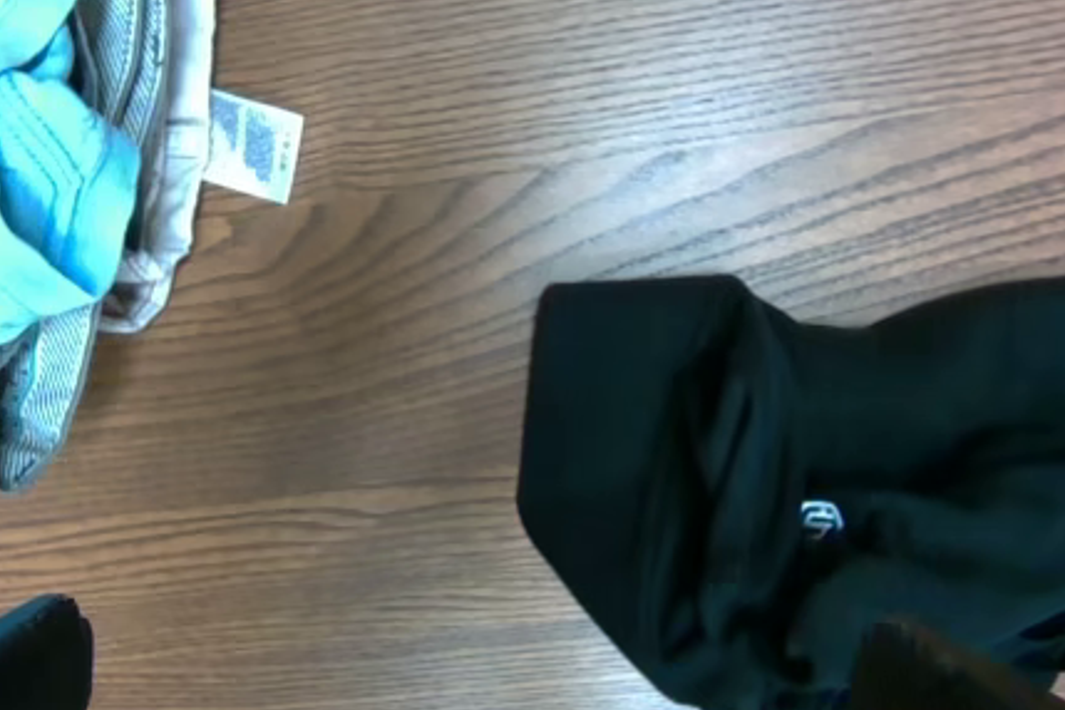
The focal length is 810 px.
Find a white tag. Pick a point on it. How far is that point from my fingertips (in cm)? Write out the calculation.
Where the fingertips would meet: pixel (469, 642), depth ~ 9.5 cm
White tag: pixel (256, 130), depth ~ 32.3 cm
Ahead = object depth - fingertip depth = 32.3 - 9.5 = 22.8 cm
Right of the fingertips ~ -8.7 cm
Down from the fingertips ~ -12.4 cm
Distance = sqrt(ahead**2 + right**2 + down**2) = sqrt(22.8**2 + (-8.7)**2 + (-12.4)**2) = 27.4 cm
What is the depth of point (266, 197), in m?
0.329
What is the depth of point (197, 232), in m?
0.336
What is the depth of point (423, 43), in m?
0.318
